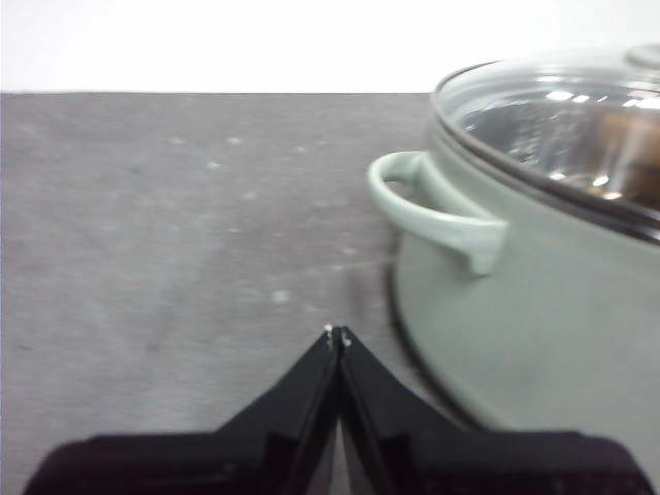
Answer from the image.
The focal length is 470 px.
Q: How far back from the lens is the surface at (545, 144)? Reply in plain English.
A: From the lens, the surface at (545, 144) is about 319 mm away.
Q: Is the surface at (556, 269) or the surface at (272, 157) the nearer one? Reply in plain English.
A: Looking at the surface at (556, 269) and the surface at (272, 157), what sits nearer the lens is the surface at (556, 269).
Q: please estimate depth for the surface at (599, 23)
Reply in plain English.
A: The z-distance from the camera to the surface at (599, 23) is 740 mm.
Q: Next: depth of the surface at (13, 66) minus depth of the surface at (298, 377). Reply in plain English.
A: Relative to the camera, the surface at (13, 66) is deeper than the surface at (298, 377) by 576 mm.
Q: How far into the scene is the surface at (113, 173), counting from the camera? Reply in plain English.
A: The z-distance from the camera to the surface at (113, 173) is 471 mm.
